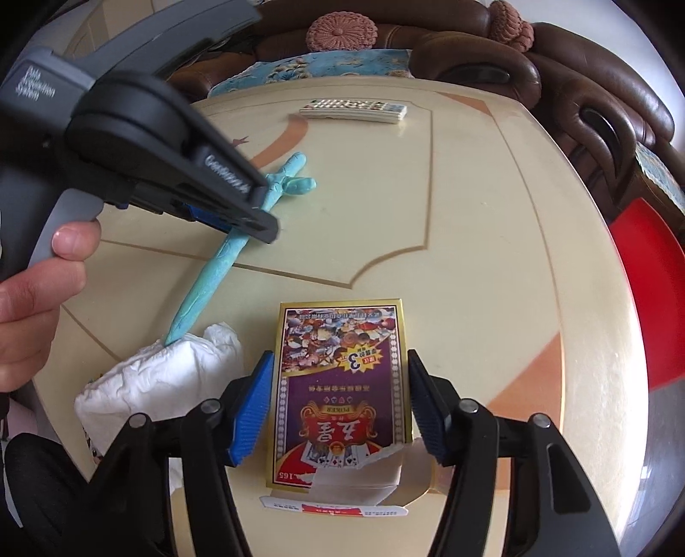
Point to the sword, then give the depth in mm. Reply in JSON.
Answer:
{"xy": [214, 274], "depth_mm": 142}

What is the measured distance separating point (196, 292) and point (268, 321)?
0.149ft

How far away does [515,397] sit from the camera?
0.356ft

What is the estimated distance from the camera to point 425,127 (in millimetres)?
270

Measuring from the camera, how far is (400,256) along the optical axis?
6.49 inches

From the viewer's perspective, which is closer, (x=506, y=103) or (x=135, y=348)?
(x=135, y=348)

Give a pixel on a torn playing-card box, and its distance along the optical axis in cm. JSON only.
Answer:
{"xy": [343, 394], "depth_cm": 10.1}

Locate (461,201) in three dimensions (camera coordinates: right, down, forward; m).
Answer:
(0.100, -0.072, 0.189)

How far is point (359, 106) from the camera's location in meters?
0.278

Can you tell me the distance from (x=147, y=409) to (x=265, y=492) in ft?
0.226

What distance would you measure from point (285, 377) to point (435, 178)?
0.658 ft

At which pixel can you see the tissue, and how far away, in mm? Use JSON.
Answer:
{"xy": [159, 377], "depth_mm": 98}

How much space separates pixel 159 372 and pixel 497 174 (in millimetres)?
307

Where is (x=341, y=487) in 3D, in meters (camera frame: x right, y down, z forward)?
(0.001, 0.075, 0.080)

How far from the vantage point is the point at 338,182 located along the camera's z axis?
0.214 m

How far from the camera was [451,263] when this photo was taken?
0.519ft

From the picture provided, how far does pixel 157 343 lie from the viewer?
12.0cm

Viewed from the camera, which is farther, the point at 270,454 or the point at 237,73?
the point at 237,73

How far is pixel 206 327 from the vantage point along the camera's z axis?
0.151 metres

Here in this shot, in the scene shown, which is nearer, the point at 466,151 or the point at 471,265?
the point at 471,265
